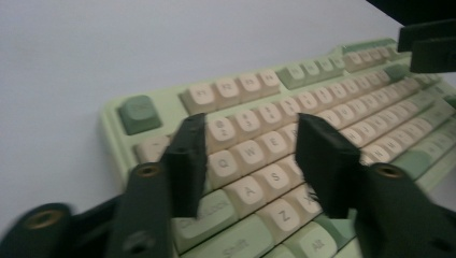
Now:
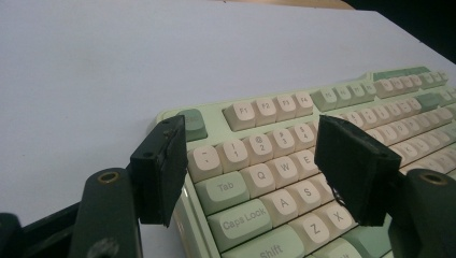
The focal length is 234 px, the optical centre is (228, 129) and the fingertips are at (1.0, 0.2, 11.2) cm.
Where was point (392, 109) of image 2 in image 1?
[361, 82]
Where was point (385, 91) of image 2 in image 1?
[354, 65]
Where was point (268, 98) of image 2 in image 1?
[229, 78]
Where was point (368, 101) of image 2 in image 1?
[337, 76]
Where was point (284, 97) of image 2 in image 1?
[247, 76]
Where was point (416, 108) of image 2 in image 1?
[385, 79]
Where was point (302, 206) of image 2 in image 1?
[270, 193]
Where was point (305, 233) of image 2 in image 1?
[274, 222]
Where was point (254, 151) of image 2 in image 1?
[215, 137]
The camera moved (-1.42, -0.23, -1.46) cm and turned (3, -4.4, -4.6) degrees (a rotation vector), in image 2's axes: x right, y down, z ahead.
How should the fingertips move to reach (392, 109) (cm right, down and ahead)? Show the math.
In image 1: (361, 82)
Lens distortion: small
Corrected for the turn = (361, 82) rotated by (-3, 4.4, 4.6) degrees = (388, 105)
Shift in x = 388 - 392 = -4 px, too small to triangulate
Estimated depth ~ 21.3 cm
Right of the camera ~ 15.1 cm
Down from the camera ~ -1.9 cm
From the fingertips = (right, down, depth) - fingertips = (15.1, -1.9, 21.3) - (1.0, 0.2, 11.2) = (14.1, -2.1, 10.1) cm
Between the fingers? no
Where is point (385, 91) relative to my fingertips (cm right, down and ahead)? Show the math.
In image 1: (354, 65)
Lens distortion: small
Corrected for the turn = (354, 65) rotated by (-3, 4.4, 4.6) degrees = (381, 87)
Shift in x = 381 - 385 = -4 px, too small to triangulate
Estimated depth ~ 23.0 cm
Right of the camera ~ 15.6 cm
Down from the camera ~ -3.7 cm
From the fingertips = (right, down, depth) - fingertips = (15.6, -3.7, 23.0) - (1.0, 0.2, 11.2) = (14.6, -3.9, 11.8) cm
Between the fingers? no
